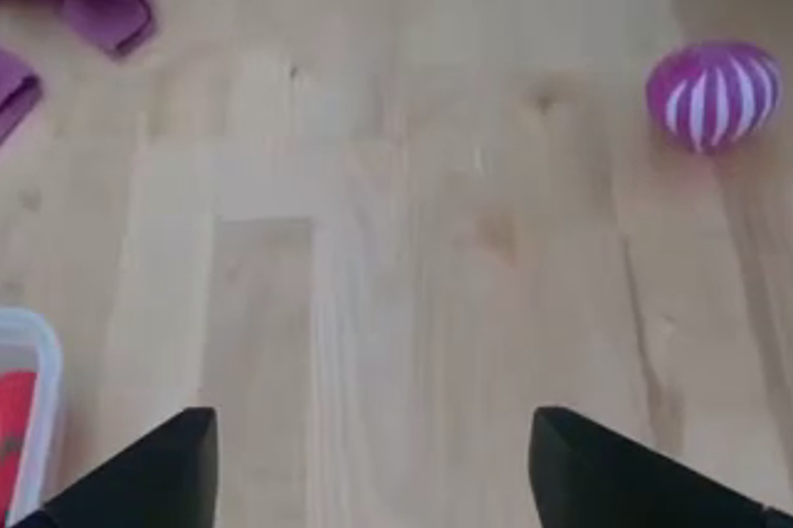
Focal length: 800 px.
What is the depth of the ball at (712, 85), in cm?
34.1
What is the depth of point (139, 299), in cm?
37.7
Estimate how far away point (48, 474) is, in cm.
31.0
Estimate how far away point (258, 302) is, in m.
0.37
